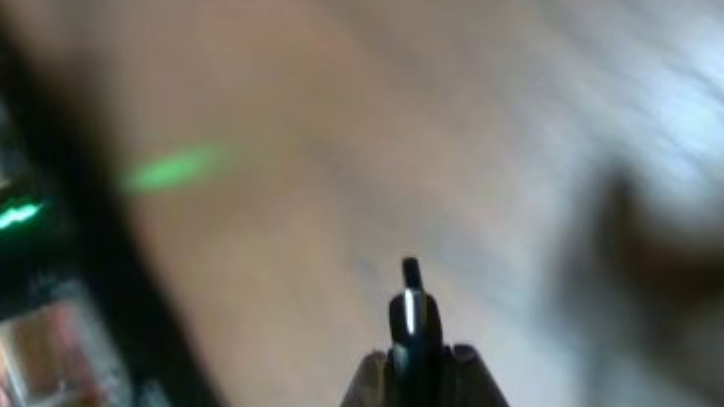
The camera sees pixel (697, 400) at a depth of 85 mm.
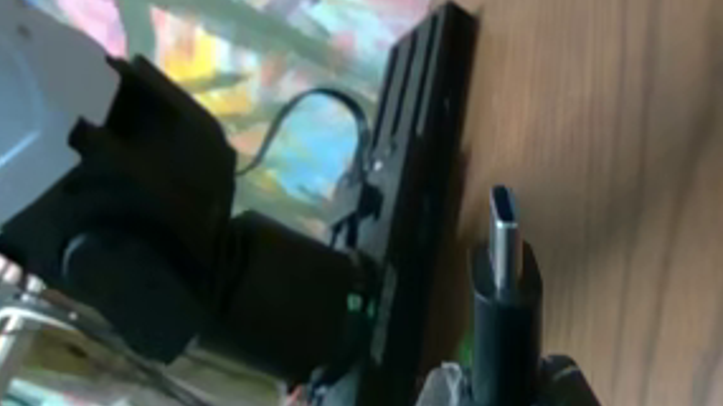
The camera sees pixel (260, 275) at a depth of 343 mm.
